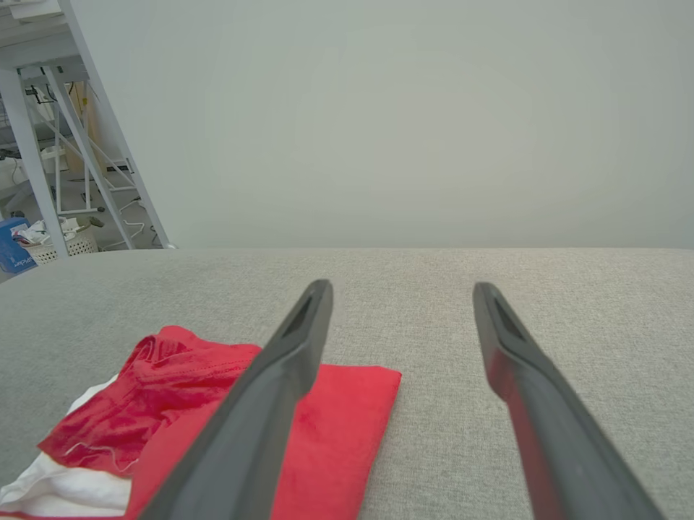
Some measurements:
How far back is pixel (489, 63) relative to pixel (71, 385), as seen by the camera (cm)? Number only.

18.2

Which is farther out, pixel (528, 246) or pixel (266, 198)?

pixel (266, 198)

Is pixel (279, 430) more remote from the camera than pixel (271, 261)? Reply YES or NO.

NO

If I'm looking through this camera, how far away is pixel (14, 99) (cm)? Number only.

107.0

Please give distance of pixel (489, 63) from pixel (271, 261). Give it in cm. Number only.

43.4

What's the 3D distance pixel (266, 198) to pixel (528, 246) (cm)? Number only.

53.6

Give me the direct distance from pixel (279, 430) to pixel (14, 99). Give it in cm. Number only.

144.8

